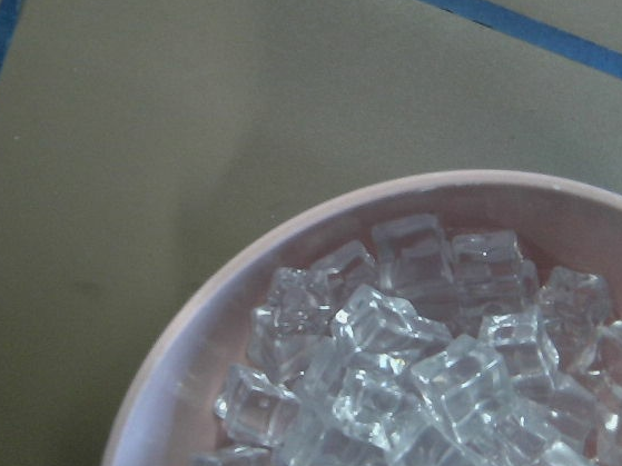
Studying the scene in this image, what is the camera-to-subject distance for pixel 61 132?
222 millimetres

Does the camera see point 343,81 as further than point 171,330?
Yes

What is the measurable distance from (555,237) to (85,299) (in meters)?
0.191

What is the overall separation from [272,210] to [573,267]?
120 millimetres

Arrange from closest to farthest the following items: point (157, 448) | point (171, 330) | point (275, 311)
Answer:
1. point (171, 330)
2. point (157, 448)
3. point (275, 311)

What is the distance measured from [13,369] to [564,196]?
9.08 inches

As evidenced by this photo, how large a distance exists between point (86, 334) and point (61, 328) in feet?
0.036

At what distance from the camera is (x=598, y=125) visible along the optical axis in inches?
8.94

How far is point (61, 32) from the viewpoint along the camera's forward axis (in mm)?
218

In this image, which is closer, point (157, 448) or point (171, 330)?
point (171, 330)

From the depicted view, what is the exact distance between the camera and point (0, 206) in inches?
8.80

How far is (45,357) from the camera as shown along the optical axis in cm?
22.9

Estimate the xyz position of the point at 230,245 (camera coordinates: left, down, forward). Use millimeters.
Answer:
(35, 5, 227)

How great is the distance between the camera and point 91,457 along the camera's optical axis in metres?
0.232

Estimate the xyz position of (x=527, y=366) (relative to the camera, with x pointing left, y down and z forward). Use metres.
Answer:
(-0.074, 0.046, 0.178)

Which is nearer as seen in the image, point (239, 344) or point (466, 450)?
point (466, 450)

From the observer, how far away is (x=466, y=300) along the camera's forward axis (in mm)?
183

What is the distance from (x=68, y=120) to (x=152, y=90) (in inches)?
1.53

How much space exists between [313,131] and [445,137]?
0.191 feet

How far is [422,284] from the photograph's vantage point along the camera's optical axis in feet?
0.596

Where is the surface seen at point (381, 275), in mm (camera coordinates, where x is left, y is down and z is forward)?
(-25, 15, 181)

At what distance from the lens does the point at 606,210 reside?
13.4cm

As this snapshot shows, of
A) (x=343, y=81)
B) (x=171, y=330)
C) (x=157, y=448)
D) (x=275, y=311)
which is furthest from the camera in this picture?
(x=343, y=81)
